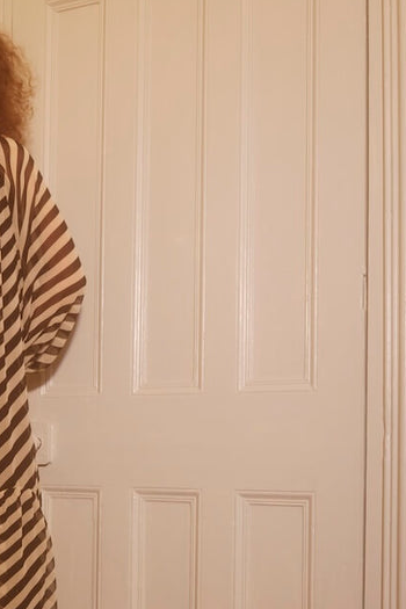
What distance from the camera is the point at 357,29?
7.69 feet

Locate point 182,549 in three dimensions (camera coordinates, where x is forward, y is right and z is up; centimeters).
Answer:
(240, -5, -56)

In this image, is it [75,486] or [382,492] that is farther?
[75,486]

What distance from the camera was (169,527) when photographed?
2429 millimetres

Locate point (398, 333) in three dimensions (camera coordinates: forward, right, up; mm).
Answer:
(2157, 392, -59)

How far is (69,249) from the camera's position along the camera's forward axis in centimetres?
246

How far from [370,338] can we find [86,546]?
0.88 meters

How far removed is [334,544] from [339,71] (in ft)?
3.34

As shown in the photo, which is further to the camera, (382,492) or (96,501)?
(96,501)

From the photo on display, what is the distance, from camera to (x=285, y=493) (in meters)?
2.28

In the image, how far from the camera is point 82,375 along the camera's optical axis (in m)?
2.61

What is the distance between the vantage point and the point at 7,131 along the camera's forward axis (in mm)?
2587

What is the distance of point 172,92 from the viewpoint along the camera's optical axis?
2587 millimetres

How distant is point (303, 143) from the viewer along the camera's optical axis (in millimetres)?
2389

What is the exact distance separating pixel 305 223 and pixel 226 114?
0.34m

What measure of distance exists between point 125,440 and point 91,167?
27.1 inches

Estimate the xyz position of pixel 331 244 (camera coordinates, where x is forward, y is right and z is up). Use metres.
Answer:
(2.31, 0.27, 0.13)

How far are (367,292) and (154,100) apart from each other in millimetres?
755

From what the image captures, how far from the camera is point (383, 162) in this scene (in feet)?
7.32

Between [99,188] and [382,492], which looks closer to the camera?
[382,492]

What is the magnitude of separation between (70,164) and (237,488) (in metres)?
0.94
